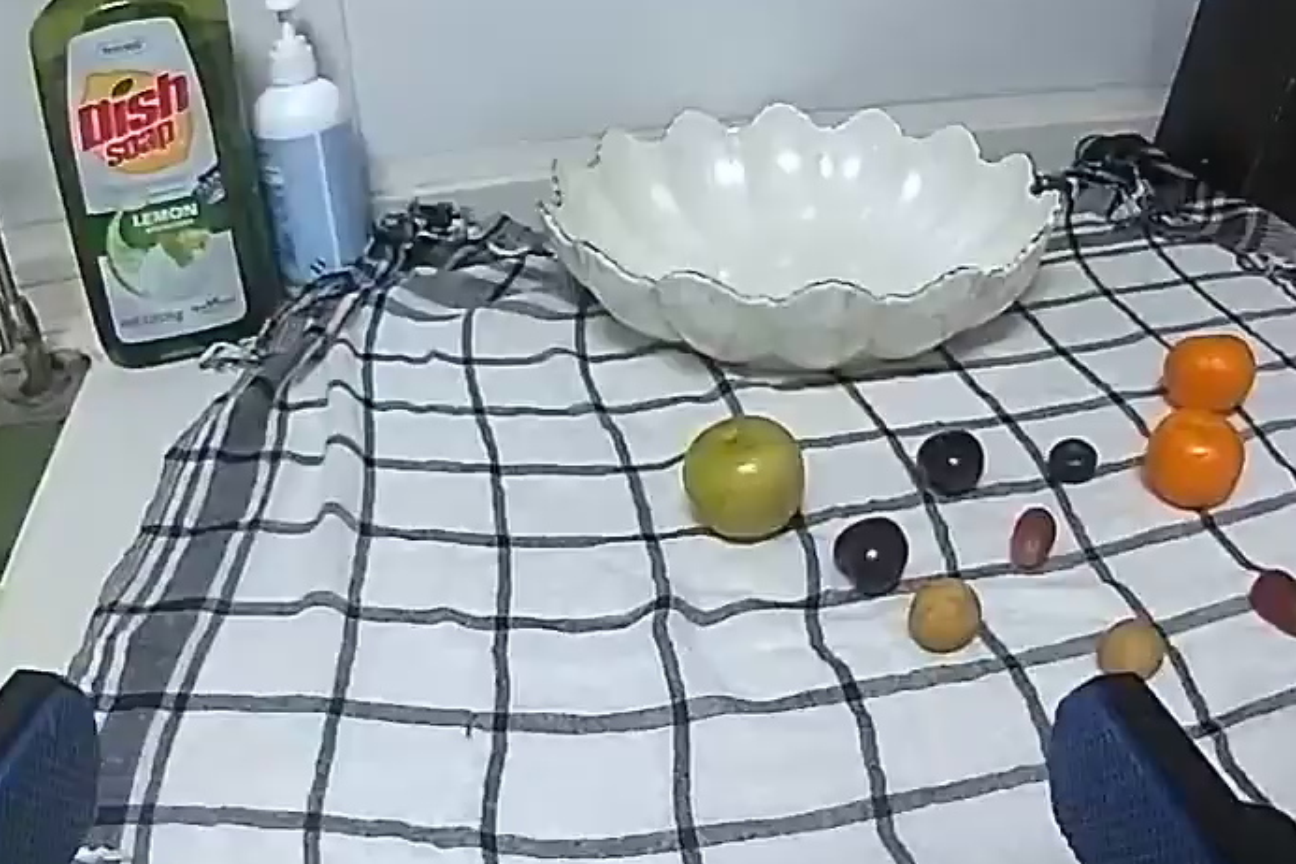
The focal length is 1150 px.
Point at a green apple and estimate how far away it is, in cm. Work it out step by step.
Location: (743, 477)
Endpoints: (742, 414), (742, 543)
Size in the image = 543 - 414 = 129 px
Real size: about 5.0 cm
Distance = focal length * real size / size in the image = 1150 * 5.0 / 129 = 44.6 cm
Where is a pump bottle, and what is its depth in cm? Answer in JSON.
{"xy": [313, 169], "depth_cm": 64.1}
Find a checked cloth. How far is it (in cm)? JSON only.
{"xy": [590, 861], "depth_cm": 31.7}
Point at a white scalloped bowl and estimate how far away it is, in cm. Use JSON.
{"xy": [799, 238], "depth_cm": 69.4}
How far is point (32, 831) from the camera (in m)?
0.089
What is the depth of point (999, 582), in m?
0.413
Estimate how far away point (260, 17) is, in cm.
66.6
